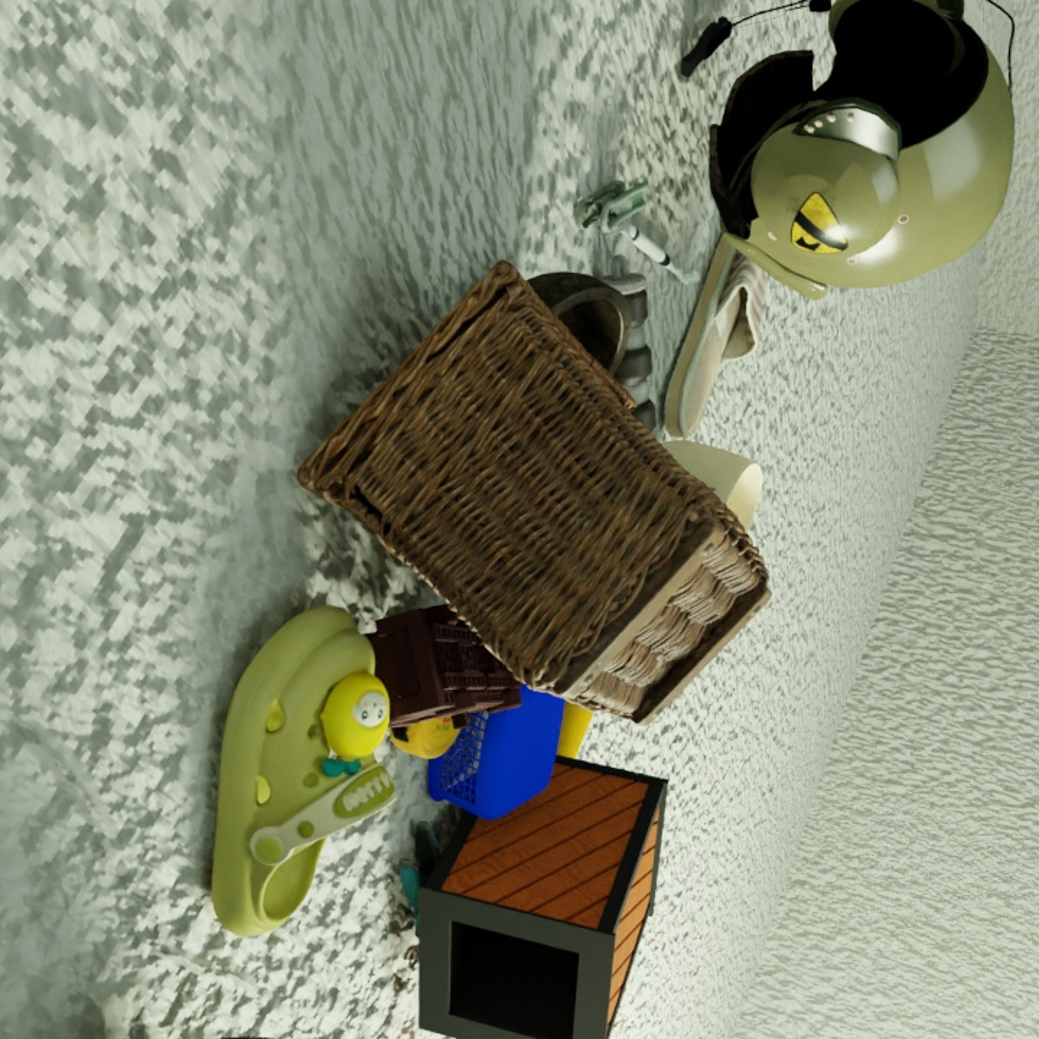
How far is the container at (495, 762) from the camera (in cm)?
95.5
